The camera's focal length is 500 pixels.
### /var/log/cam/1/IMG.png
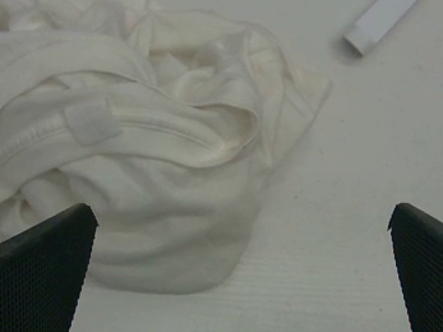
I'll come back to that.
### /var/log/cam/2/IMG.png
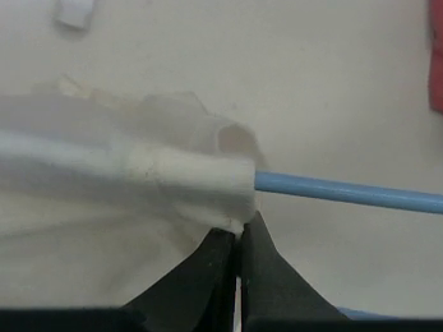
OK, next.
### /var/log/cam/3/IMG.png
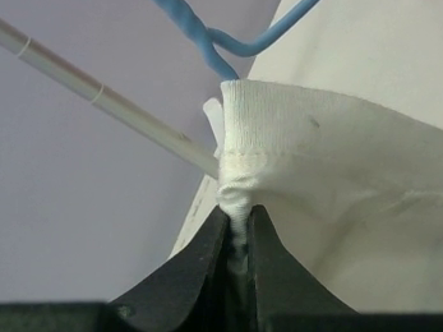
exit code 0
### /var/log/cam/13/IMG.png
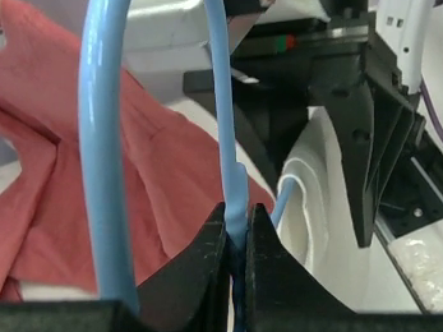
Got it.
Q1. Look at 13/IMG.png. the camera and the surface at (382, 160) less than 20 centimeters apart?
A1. no

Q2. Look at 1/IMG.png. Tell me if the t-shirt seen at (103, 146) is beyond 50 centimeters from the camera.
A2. no

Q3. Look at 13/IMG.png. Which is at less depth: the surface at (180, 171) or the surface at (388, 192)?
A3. The surface at (180, 171), I think.

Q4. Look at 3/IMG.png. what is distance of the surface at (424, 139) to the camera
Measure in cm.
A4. 15.9 centimeters, roughly.

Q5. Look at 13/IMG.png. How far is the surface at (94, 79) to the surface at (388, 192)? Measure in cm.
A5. The distance is about 57.4 centimeters.

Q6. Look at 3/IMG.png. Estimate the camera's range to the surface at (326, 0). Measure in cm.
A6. Roughly 71.6 centimeters.

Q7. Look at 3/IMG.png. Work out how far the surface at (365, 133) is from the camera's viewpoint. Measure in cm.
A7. Depth: 14.9 centimeters.

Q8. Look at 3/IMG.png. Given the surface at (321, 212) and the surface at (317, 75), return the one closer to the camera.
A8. That would be the surface at (321, 212).

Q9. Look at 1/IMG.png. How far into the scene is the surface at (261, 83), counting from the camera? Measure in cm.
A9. I'd estimate 38.0 centimeters.

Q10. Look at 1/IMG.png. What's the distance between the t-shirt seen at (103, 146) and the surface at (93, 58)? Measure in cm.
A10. Around 5.6 centimeters.

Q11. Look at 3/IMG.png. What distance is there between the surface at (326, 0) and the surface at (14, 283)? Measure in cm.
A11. I get 57.2 centimeters.

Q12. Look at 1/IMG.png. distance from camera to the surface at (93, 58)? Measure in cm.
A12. The depth is 31.8 centimeters.

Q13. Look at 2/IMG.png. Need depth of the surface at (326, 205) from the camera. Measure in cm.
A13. 51.6 centimeters or so.

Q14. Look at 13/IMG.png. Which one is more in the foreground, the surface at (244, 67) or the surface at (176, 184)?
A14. The surface at (244, 67), by the look of it.

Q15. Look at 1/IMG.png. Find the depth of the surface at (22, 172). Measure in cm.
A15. Its depth is about 33.2 centimeters.

